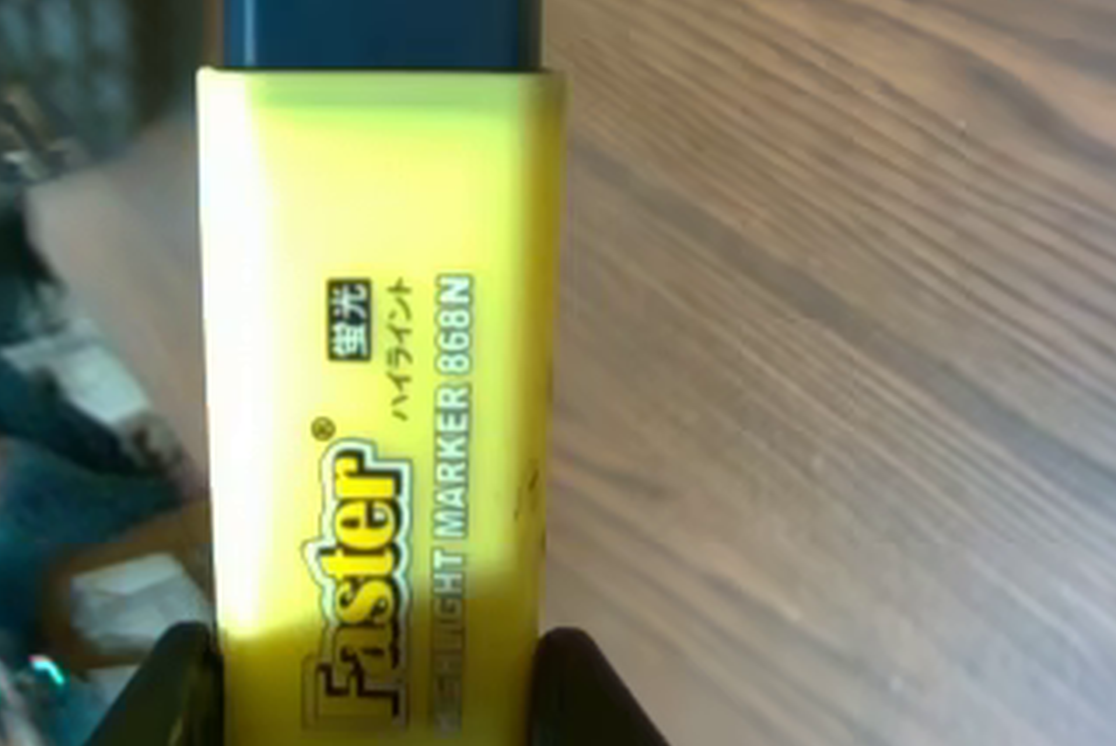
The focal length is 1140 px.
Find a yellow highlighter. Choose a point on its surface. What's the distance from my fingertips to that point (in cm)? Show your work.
Where the fingertips would meet: pixel (393, 689), depth ≈ 9.5 cm
Yellow highlighter: pixel (379, 106), depth ≈ 7.3 cm
Ahead = object depth - fingertip depth = 7.3 - 9.5 = -2.2 cm
Right of the fingertips ≈ -0.1 cm
Down from the fingertips ≈ -4.5 cm
Total distance = √(ahead² + right² + down²) = √((-2.2)² + (-0.1)² + (-4.5)²) = 5.0 cm
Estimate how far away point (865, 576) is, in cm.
28.9
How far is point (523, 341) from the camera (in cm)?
7.7
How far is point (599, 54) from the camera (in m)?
0.326
